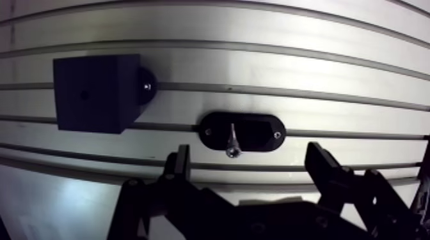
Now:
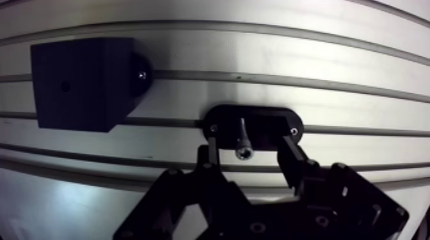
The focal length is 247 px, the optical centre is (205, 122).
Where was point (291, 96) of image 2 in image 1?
[275, 104]
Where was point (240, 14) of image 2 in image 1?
[231, 34]
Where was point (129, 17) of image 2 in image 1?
[136, 36]
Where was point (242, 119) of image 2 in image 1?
[232, 124]
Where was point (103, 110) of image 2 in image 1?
[117, 115]
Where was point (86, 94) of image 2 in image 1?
[102, 102]
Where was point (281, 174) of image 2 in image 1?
[268, 172]
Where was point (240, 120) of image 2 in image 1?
[230, 125]
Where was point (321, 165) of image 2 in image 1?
[303, 164]
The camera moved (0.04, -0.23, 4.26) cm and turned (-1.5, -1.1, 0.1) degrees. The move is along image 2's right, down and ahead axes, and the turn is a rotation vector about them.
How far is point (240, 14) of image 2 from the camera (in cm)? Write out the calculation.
Match in image 1: (231, 34)
Lens distortion: too large to triangulate
Estimated depth ≈ 21.5 cm
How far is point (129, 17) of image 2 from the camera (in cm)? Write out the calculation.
Match in image 1: (136, 36)
Lens distortion: too large to triangulate
Estimated depth ≈ 21.9 cm
